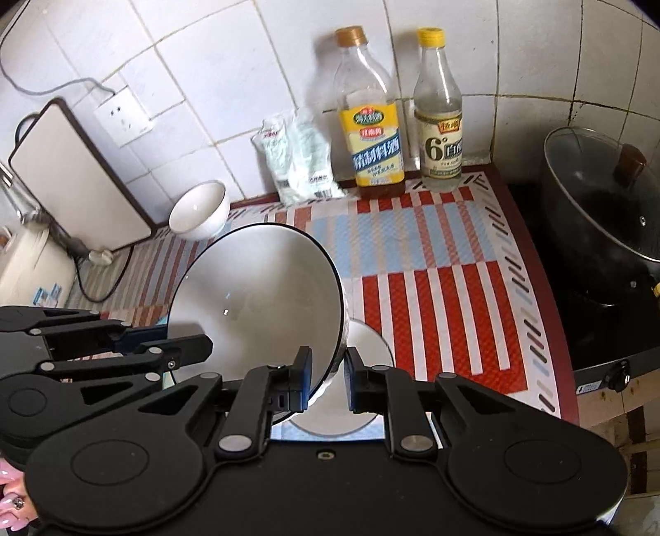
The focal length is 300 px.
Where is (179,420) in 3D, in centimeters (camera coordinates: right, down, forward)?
(-3.4, 3.2, 6.1)

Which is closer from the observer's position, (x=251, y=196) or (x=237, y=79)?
(x=237, y=79)

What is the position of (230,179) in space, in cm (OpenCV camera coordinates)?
(-16.9, -19.1, 51.0)

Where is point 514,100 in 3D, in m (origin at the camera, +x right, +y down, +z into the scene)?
(0.290, -0.285, 0.340)

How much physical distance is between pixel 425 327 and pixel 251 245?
0.793ft

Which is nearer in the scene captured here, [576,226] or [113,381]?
[113,381]

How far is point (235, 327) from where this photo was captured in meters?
0.18

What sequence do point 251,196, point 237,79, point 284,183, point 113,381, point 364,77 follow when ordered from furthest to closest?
point 251,196 → point 284,183 → point 237,79 → point 364,77 → point 113,381

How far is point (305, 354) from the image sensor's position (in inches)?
4.75

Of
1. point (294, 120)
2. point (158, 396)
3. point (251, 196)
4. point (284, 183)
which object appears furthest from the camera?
point (251, 196)

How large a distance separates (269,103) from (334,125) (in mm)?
103

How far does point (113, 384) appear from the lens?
0.10m

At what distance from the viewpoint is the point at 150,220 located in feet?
1.77

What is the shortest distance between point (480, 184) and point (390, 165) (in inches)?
6.34

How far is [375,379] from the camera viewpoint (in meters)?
0.10

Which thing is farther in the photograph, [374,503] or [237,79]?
[237,79]

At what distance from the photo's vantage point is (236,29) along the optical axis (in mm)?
279

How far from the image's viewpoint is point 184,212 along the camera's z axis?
51.0cm

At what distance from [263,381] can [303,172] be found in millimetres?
412

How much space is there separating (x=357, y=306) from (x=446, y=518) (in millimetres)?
342

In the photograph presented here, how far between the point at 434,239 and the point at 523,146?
0.851ft

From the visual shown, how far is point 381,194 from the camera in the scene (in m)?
0.45

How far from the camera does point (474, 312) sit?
1.092ft
